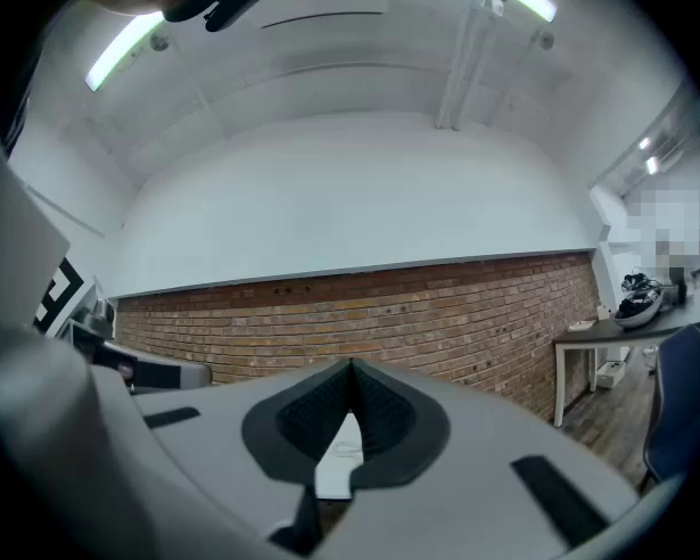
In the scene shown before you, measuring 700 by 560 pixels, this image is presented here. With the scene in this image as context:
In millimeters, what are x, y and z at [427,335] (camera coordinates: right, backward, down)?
(430, -894, 310)

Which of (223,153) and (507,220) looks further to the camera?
(223,153)

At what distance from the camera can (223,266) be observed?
2.998ft

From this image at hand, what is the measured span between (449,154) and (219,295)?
206.9cm

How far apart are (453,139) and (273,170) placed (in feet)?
5.346

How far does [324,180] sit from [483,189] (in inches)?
46.02

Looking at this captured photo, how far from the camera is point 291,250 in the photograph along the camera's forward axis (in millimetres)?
916

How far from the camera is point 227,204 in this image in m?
1.060

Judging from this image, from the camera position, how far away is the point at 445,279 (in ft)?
3.200

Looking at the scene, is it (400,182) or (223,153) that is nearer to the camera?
(400,182)

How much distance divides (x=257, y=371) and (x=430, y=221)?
134.4 cm

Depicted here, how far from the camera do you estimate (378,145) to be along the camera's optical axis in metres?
1.155

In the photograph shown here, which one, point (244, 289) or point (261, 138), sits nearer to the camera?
point (244, 289)

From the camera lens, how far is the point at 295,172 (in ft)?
3.610

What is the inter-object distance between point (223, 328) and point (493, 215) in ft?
6.395

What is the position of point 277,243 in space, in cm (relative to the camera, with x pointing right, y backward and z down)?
(-42.0, -93.7, -21.2)

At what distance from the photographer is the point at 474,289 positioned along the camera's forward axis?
94.9 cm

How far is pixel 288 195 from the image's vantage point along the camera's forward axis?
40.81 inches

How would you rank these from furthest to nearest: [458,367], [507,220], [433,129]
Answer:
[433,129], [507,220], [458,367]

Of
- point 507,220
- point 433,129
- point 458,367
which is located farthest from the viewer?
point 433,129

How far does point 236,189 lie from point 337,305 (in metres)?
1.177

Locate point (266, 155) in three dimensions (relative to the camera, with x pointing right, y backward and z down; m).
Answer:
(-0.713, -1.193, -1.061)

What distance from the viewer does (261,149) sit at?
122.9cm
